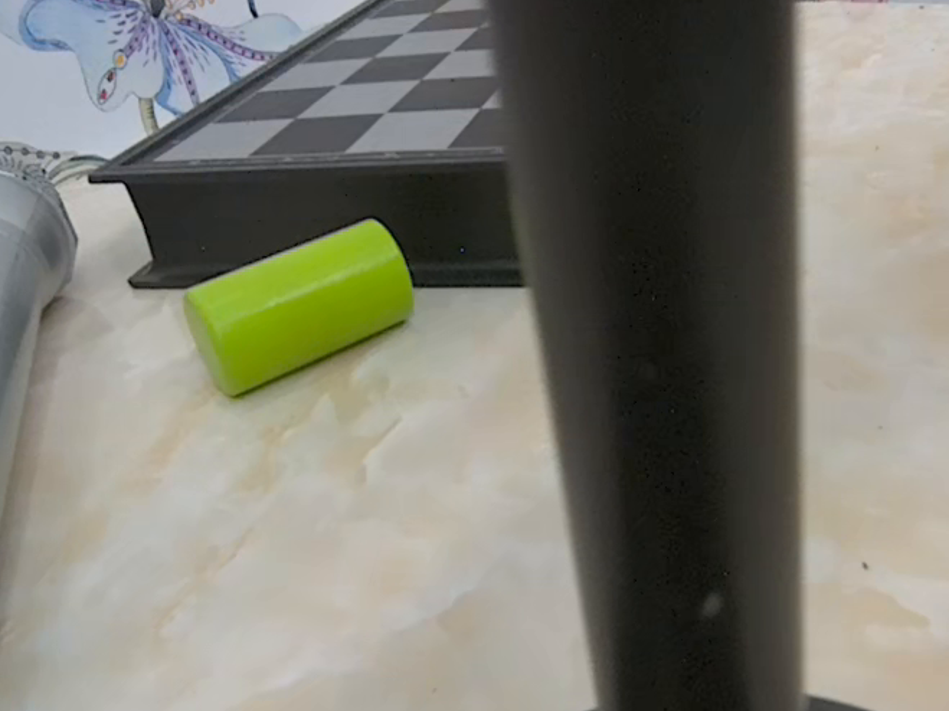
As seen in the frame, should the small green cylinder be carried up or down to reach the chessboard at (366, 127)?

Up

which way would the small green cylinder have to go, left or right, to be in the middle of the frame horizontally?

Right

